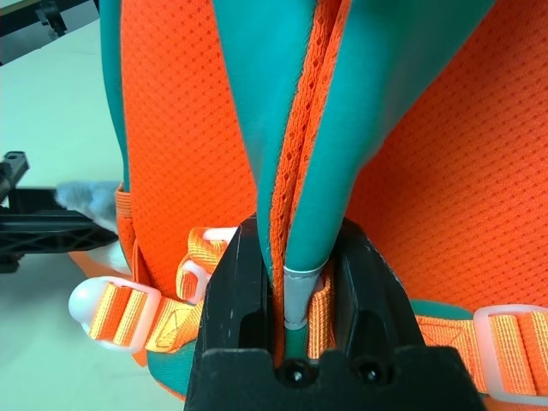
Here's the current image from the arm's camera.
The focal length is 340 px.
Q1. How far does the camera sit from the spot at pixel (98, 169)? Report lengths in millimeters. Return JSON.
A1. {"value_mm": 384}

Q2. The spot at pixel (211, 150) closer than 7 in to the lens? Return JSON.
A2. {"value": true}

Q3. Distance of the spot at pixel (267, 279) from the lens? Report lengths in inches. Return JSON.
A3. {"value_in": 3.3}

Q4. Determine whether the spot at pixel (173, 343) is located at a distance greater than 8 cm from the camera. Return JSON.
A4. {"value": true}

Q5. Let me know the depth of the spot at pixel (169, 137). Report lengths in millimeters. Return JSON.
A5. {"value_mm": 130}

